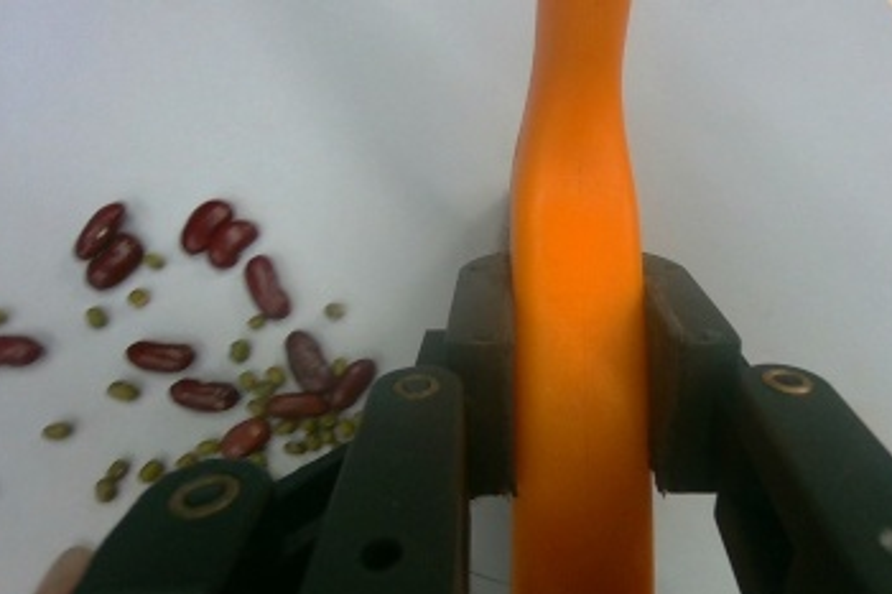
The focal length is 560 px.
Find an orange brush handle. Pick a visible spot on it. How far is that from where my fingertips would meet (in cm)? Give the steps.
Where the fingertips would meet: at (570, 337), depth ≈ 11.2 cm
Orange brush handle: at (582, 506), depth ≈ 8.3 cm
Forward = object depth − fingertip depth = 8.3 − 11.2 = -2.9 cm
Right of the fingertips ≈ 0.0 cm
Down from the fingertips ≈ 2.4 cm
Straight-line distance = √(forward² + right² + down²) = √((-2.9)² + 0.0² + 2.4²) = 3.8 cm
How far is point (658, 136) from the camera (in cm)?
17.8
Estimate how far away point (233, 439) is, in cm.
13.7
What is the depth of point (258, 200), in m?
0.151
